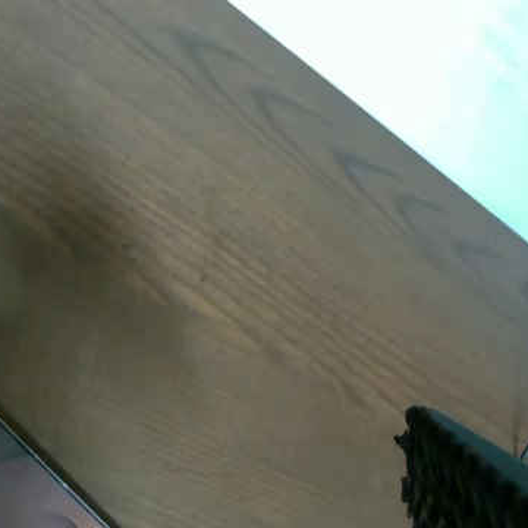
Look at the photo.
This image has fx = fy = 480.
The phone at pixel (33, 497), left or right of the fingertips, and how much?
Left: 9.3 cm

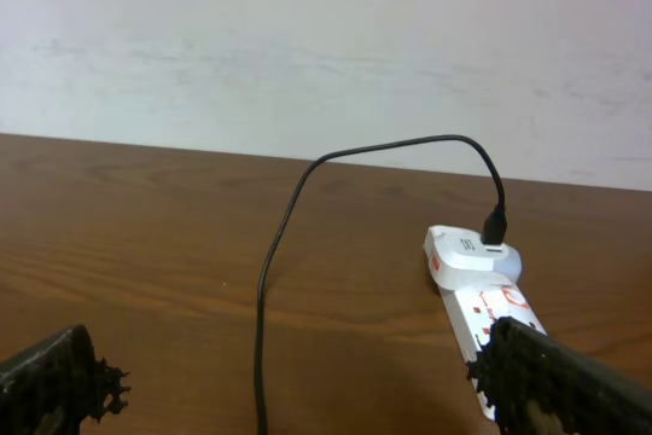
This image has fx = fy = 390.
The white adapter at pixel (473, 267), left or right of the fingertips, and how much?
Right: 15.4 cm

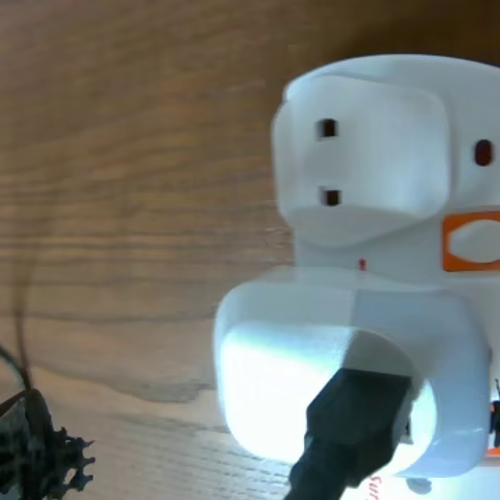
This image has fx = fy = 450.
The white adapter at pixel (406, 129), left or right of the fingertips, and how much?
Right: 3.9 cm

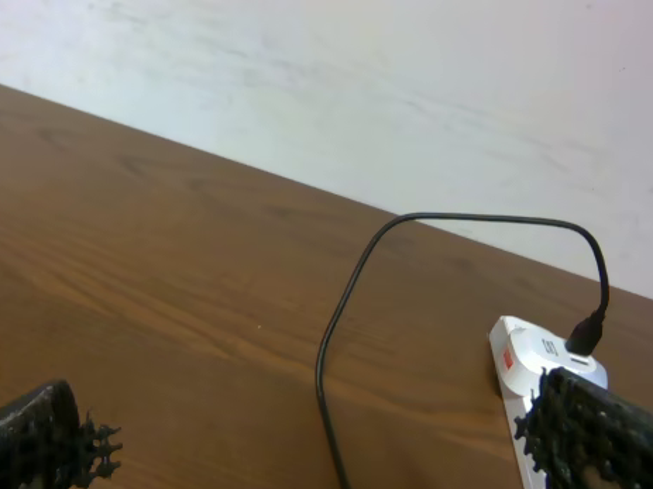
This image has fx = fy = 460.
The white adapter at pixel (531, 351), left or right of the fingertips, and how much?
Right: 16.6 cm

